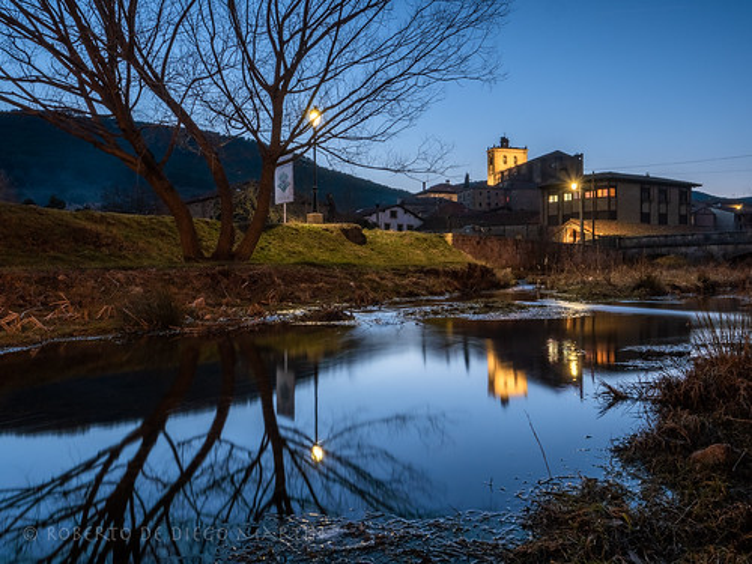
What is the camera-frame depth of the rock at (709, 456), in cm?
356.4
